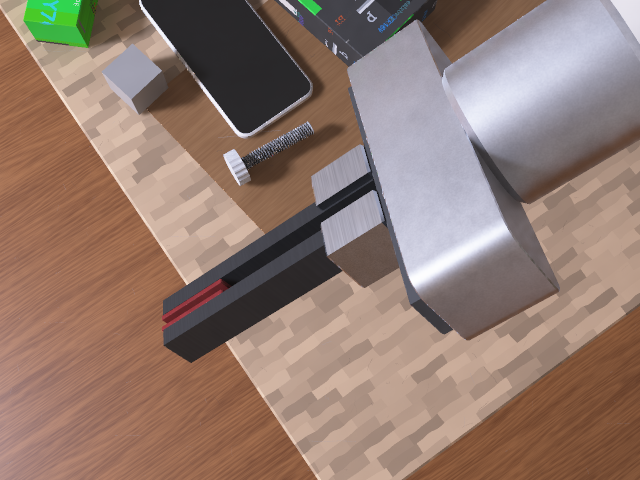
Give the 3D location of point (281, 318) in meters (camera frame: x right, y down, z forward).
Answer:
(-0.031, 0.063, 0.679)

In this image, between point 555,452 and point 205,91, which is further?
point 555,452

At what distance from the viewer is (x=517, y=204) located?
319mm

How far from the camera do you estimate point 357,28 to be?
694 mm

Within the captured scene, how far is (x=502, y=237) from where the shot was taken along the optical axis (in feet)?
0.893

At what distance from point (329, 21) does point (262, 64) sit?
0.222 feet

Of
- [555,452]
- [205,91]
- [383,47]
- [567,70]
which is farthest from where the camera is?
[555,452]

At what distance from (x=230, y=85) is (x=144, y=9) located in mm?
102

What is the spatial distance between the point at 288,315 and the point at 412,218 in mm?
392

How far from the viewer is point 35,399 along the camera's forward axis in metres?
1.462

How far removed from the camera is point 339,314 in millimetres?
681

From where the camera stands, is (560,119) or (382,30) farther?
(382,30)

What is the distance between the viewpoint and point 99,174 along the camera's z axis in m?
1.557

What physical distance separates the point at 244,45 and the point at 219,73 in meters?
0.033

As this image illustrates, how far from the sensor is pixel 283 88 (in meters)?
0.713

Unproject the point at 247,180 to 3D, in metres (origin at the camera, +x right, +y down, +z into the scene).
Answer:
(-0.058, -0.048, 0.686)

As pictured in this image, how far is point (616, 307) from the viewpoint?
68.7 centimetres
